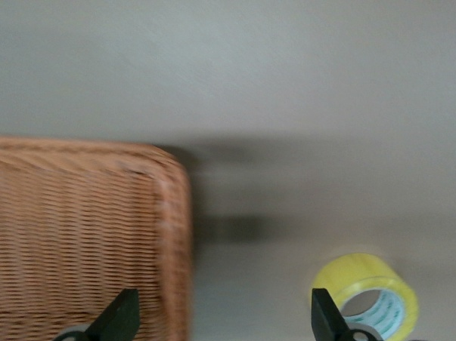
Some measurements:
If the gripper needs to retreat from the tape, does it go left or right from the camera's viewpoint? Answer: left
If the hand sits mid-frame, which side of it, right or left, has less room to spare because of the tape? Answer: right
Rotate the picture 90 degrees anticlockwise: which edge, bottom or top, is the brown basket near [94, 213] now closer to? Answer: bottom
